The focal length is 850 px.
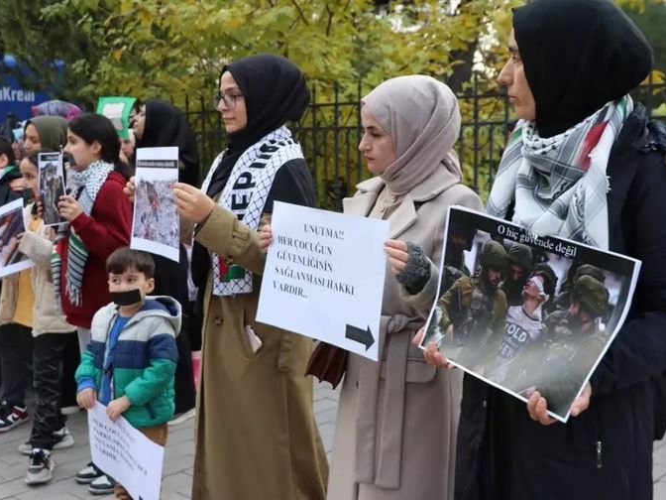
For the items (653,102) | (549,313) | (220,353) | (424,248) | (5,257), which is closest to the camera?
(549,313)

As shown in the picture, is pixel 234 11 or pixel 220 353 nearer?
pixel 220 353

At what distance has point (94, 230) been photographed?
419 cm

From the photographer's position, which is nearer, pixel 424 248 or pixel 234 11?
pixel 424 248

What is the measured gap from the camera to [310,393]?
3374mm

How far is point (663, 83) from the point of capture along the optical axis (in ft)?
17.0

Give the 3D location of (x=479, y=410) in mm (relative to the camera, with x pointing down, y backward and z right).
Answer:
(406, -2161, 371)

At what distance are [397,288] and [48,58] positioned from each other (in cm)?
679

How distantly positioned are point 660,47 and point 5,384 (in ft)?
20.2

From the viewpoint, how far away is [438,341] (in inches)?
85.4

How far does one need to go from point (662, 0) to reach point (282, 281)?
6.01 meters

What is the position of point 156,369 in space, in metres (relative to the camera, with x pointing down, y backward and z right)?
(0.51, -3.62, -0.76)

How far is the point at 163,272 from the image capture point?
4.99 metres

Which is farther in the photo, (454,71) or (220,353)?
(454,71)

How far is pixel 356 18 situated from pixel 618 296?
5.69 meters

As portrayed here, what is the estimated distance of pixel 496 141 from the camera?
6.32 m

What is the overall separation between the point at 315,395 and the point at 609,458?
4.25 metres

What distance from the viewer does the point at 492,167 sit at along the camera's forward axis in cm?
610

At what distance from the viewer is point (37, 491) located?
4486mm

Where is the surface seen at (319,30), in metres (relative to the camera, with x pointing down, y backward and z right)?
(-1.74, -6.72, -0.11)

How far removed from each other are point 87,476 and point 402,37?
4.41 m

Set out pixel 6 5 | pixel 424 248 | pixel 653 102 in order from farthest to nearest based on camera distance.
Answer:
1. pixel 6 5
2. pixel 653 102
3. pixel 424 248

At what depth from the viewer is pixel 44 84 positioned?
8.56 metres
